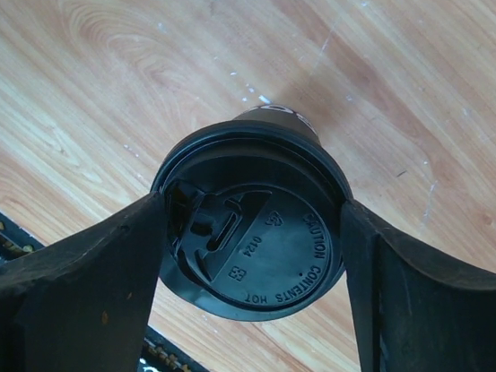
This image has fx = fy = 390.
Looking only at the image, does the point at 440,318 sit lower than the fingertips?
yes
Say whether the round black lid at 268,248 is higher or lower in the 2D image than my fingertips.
lower
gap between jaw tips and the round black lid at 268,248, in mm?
19mm
